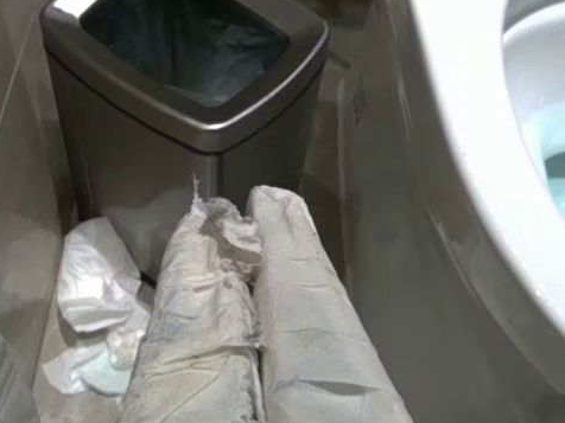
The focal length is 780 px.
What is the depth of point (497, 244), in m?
0.409
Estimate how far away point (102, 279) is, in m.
0.866
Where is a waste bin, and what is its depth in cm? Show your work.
Position in the image: (188, 51)
Edge pixels: (68, 157), (304, 7)
Size in the image = √((304 - 68)² + (157 - 7)²) = 280 px
True size ≈ 27.4 cm
Distance = focal length × true size / size in the image = 780 × 27.4 / 280 = 76.3 cm
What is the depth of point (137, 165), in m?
0.722
